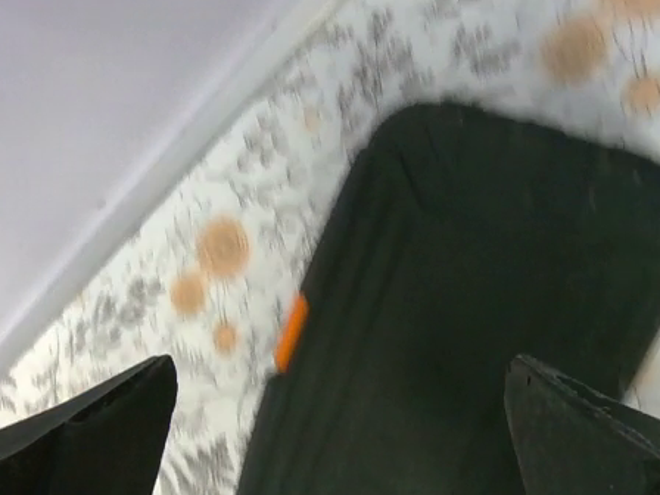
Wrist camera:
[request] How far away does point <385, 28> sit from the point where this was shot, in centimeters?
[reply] 31.6 cm.
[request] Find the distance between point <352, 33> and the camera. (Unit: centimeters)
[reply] 32.4 cm.
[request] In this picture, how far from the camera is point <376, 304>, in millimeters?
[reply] 242 mm.
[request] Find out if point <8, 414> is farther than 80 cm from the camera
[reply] No.
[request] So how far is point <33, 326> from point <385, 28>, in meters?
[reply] 0.334 m.
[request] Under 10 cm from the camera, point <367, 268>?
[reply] No.
